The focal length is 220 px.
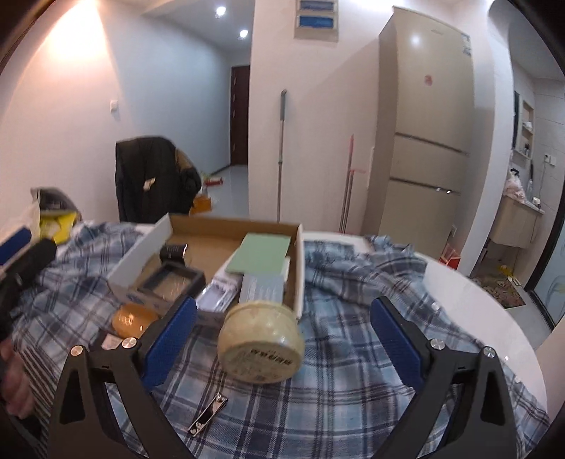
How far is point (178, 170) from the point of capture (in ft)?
4.259

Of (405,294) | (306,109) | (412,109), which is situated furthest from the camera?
(306,109)

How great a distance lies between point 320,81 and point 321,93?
98 mm

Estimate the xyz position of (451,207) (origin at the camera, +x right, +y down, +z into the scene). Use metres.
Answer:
(1.031, -0.172, 1.008)

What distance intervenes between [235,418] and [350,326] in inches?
6.27

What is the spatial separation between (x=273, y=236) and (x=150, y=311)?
20.5 cm

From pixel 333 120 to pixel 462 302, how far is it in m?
1.442

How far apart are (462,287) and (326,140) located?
138.7 centimetres

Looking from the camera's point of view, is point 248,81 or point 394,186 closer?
point 394,186

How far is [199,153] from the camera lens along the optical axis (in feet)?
9.922

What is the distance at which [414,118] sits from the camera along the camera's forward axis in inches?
33.20

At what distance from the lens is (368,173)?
58.10 inches

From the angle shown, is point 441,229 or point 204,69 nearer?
point 441,229

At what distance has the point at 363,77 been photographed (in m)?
1.150

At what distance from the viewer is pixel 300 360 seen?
149mm

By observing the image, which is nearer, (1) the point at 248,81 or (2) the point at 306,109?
(2) the point at 306,109

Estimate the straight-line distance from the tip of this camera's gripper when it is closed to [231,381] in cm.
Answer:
11.3

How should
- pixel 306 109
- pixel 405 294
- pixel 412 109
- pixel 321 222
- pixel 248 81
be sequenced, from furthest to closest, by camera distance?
1. pixel 248 81
2. pixel 321 222
3. pixel 306 109
4. pixel 412 109
5. pixel 405 294

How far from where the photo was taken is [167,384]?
14.9 cm

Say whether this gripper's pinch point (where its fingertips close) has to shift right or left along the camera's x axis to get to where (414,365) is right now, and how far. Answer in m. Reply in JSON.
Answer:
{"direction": "right", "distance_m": 0.048}

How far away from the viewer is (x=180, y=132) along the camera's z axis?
2.428 metres

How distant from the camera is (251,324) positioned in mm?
149

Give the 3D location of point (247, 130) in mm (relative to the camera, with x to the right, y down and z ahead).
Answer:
(-671, -2067, 3858)

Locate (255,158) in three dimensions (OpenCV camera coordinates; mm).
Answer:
(-195, -588, 1577)

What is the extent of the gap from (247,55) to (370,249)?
452.2cm

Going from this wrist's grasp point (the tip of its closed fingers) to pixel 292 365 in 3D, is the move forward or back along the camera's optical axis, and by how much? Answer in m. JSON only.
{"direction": "forward", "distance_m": 0.020}

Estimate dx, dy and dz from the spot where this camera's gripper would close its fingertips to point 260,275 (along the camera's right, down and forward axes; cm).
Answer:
(-2.5, 0.9, 11.7)
